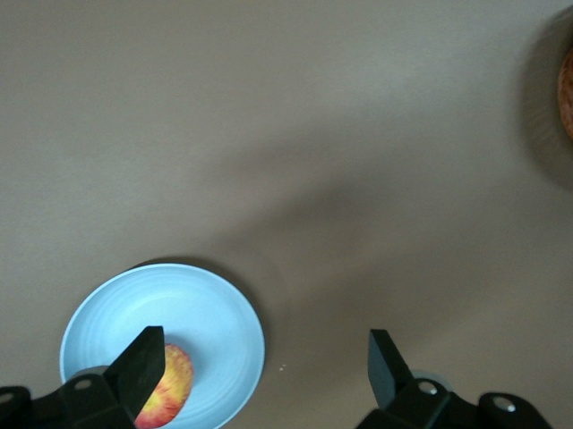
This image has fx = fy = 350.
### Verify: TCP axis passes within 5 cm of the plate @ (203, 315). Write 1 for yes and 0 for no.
0

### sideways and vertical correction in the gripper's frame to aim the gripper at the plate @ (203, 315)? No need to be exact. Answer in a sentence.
To line the gripper up with the plate @ (203, 315) in its own frame, it should move 8 cm left and 6 cm down.

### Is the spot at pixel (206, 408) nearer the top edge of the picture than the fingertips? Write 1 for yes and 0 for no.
0.

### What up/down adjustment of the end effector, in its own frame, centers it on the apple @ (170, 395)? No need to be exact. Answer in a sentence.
Viewed through the wrist-mounted camera, the apple @ (170, 395) is displaced vertically from the gripper's boresight by 12 cm down.

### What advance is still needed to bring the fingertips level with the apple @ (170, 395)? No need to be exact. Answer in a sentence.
For the fingertips to be even with the apple @ (170, 395), the arm must advance 14 cm.

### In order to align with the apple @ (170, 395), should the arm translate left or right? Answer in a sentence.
To reach the apple @ (170, 395), the hand has to go left.

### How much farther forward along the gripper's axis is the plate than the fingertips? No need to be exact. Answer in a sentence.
The approach-axis offset between the TCP and the plate is 21 cm.

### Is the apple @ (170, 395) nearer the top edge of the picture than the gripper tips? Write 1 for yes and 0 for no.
0.

